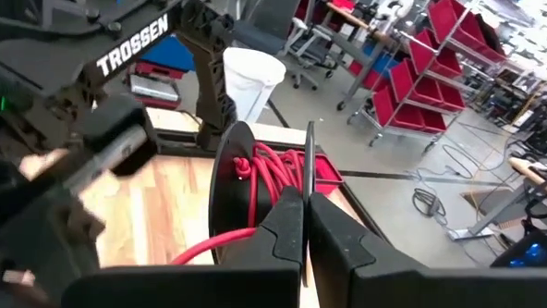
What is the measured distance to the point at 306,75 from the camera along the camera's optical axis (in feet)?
13.107

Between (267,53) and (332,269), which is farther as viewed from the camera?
(267,53)

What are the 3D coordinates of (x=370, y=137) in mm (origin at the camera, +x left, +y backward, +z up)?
(-1128, -3471, 195)

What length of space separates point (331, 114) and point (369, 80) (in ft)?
2.052

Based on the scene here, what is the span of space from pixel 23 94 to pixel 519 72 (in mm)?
6616

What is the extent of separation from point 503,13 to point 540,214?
2.265 metres

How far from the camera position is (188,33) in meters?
0.376

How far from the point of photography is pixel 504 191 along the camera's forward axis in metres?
3.333

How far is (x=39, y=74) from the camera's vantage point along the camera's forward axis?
21.4 centimetres

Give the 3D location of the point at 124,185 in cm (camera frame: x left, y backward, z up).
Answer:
(27.5, -55.2, -5.8)

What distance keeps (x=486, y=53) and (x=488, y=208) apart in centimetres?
163.1

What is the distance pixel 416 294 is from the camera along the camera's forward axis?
0.122 ft

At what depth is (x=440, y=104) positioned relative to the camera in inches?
133.20

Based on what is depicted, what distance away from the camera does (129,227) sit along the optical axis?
49.3 cm

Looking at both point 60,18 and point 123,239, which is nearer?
point 123,239

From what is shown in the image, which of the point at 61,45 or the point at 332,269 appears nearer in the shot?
the point at 332,269

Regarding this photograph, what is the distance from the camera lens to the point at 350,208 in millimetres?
796

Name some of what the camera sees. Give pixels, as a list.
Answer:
- wound red turns [274,183]
